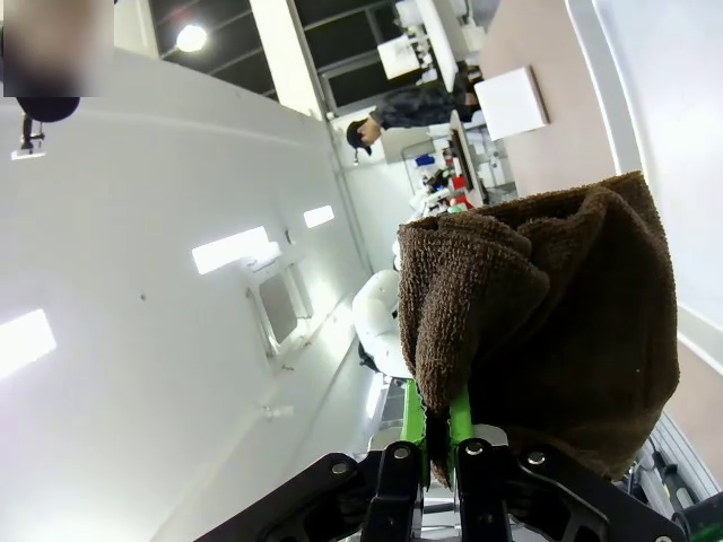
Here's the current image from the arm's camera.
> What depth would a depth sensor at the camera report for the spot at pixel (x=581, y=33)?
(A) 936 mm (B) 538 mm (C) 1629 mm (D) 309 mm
D
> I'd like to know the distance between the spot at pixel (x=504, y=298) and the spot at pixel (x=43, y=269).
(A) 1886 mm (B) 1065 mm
A
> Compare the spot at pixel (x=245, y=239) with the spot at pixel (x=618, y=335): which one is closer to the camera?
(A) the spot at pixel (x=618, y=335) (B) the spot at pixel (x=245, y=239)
A
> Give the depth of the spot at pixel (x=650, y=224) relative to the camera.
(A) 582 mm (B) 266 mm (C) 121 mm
C
